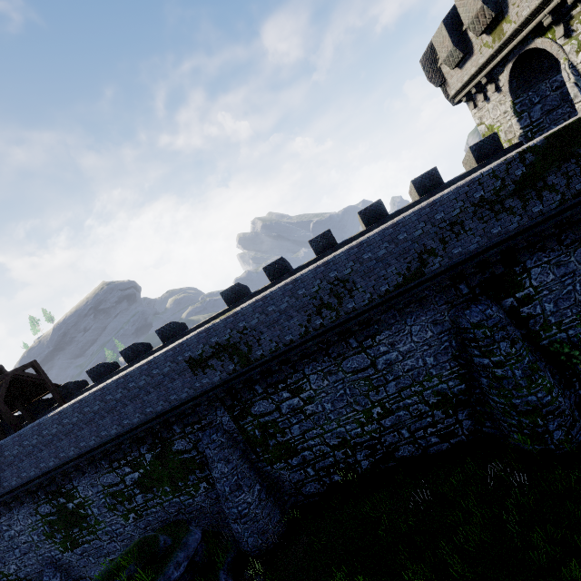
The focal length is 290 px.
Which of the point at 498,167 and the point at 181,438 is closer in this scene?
the point at 498,167

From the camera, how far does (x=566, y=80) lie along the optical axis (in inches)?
408

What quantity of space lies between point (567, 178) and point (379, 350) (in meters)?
9.19

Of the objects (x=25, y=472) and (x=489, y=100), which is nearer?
(x=489, y=100)

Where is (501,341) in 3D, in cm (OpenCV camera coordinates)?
(800, 194, 1102)

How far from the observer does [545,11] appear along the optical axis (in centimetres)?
963

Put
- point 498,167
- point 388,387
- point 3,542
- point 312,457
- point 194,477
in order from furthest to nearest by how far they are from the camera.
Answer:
point 3,542, point 194,477, point 312,457, point 388,387, point 498,167

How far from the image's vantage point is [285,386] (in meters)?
13.6

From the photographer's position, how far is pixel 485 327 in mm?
11203

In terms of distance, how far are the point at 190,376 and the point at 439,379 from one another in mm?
11234

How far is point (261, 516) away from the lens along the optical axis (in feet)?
44.5

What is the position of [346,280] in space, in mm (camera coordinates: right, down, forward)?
(2273, -388, 11828)

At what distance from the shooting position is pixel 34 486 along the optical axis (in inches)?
639

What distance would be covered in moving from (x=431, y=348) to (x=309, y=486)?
362 inches

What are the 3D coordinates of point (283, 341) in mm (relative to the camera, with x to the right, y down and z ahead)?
(-297, 2236, 12664)

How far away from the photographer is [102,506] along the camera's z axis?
53.8ft

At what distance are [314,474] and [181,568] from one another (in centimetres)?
670

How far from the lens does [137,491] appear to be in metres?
15.9

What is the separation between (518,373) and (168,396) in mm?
14773

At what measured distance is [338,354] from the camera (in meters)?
13.0

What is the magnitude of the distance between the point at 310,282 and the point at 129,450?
1331 centimetres

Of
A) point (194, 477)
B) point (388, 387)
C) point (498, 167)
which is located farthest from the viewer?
point (194, 477)

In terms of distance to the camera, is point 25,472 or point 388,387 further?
point 25,472
